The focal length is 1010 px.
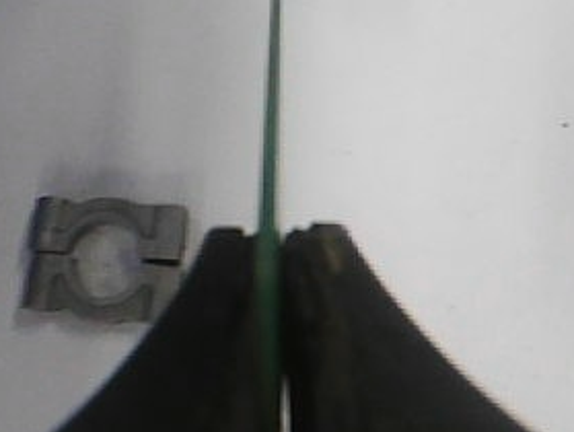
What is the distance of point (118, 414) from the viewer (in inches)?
3.01

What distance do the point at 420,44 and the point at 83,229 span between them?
13.7 cm

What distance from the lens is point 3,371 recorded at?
34.4cm

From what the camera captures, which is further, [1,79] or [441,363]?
[1,79]

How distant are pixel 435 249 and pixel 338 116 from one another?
0.188 ft

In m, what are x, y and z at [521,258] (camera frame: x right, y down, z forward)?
(0.079, 0.014, 0.348)

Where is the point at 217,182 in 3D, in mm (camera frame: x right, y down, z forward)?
(-25, -12, 355)

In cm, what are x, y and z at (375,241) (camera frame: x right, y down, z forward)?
(3.0, 0.9, 35.0)

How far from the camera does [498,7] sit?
1.200 feet

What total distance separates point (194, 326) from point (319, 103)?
27.3 centimetres

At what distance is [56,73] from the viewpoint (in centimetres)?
36.4

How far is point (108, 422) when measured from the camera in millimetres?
75

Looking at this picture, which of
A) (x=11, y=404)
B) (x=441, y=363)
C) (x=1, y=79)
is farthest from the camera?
(x=1, y=79)

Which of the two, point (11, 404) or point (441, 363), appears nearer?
point (441, 363)

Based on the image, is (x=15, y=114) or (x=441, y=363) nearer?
(x=441, y=363)

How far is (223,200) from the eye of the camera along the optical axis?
354 millimetres

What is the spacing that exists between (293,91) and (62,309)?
0.11 m

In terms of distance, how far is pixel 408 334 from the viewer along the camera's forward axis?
9.1 cm

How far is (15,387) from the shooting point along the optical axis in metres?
0.34

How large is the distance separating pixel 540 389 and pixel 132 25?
18.9 centimetres

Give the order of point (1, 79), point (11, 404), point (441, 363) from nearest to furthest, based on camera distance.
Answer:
1. point (441, 363)
2. point (11, 404)
3. point (1, 79)

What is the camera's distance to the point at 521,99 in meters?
0.36

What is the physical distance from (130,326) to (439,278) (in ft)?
0.34
